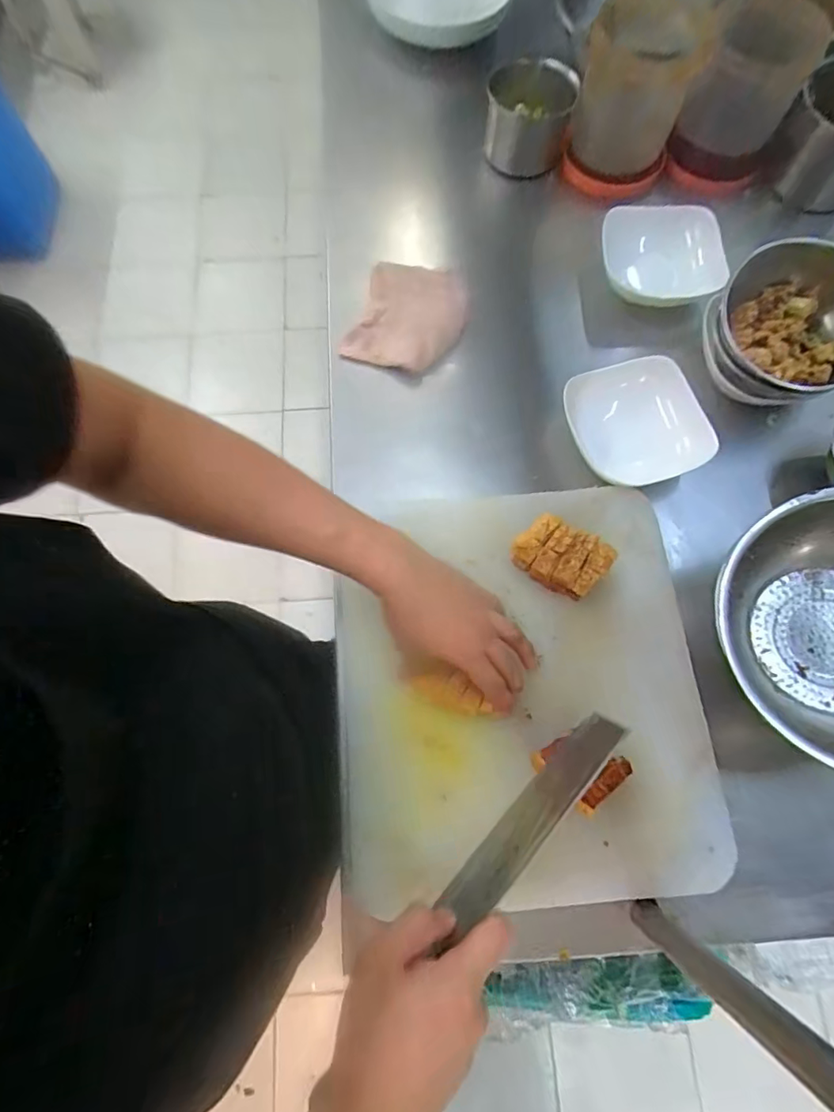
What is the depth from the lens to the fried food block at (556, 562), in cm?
52.3
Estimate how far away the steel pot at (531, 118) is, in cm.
71.8
